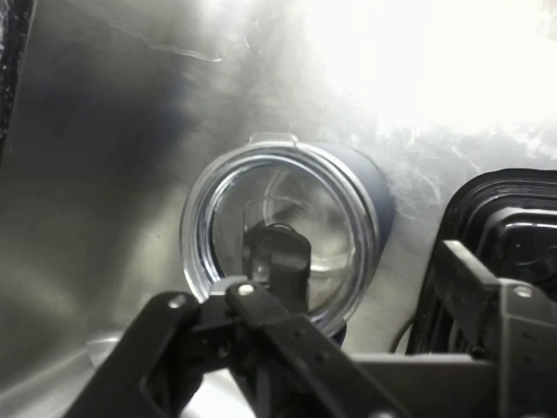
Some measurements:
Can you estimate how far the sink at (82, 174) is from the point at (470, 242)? 0.230 metres.
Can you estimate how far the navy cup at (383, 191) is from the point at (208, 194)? 0.115 metres.
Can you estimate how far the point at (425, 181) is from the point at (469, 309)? 0.135 metres.
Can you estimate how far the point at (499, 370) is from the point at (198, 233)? 0.149 metres.
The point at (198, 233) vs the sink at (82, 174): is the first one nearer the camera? Yep.
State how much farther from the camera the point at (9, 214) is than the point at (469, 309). 0.084 metres.
